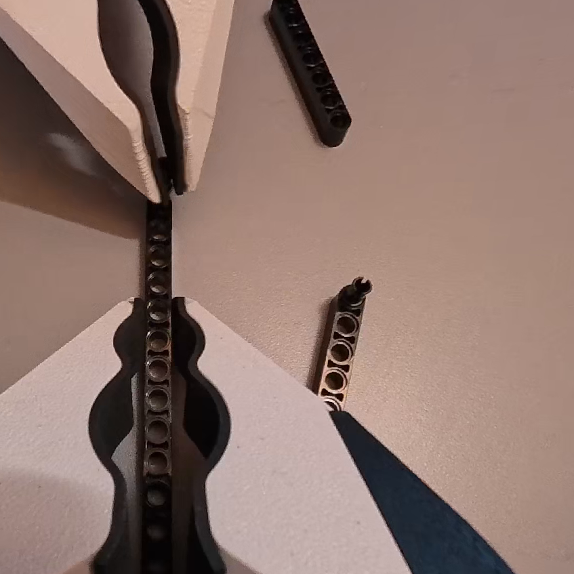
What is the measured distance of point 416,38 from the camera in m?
0.21

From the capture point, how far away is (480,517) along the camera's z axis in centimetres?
14.9

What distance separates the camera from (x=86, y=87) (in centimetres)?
11.9

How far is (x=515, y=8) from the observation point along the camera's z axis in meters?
0.22

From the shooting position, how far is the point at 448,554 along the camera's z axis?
7.3 centimetres

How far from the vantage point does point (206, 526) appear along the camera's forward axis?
0.228ft

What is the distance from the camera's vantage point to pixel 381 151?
187mm

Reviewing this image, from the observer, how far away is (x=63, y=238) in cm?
15.3
